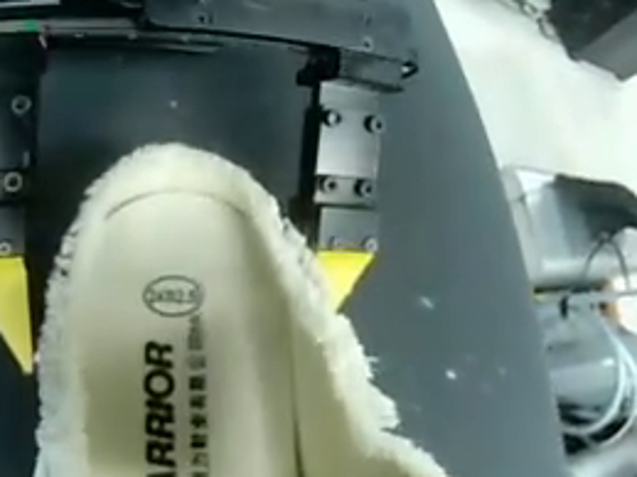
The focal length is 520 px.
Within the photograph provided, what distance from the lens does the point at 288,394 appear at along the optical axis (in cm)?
14.2

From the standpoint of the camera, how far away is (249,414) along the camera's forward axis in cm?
14.0

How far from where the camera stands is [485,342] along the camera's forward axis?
0.228 meters

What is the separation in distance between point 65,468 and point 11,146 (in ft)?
0.272

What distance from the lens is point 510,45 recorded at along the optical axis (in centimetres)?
174.4

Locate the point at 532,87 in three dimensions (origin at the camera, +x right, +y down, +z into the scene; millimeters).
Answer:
(748, -568, 1695)

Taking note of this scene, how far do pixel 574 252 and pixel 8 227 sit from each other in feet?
3.417

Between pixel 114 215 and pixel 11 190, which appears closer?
pixel 11 190

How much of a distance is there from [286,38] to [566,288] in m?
0.982

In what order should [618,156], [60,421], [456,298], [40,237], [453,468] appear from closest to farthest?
[60,421]
[40,237]
[453,468]
[456,298]
[618,156]

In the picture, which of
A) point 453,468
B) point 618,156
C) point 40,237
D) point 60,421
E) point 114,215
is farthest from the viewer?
point 618,156

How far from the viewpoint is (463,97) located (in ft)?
0.953

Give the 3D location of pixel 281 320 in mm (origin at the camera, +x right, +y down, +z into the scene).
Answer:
(-10, 23, 144)

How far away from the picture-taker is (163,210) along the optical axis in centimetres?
14.5

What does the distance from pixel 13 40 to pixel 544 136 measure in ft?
5.699

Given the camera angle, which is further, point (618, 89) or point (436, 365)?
point (618, 89)

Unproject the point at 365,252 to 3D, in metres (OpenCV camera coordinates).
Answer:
(0.014, 0.004, 0.161)

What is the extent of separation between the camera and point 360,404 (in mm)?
113

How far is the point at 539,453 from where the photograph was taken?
0.724ft

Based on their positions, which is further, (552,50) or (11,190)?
(552,50)

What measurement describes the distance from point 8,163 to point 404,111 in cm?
19.4

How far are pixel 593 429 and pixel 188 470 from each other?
3.132ft

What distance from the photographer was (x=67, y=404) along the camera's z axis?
0.369 ft
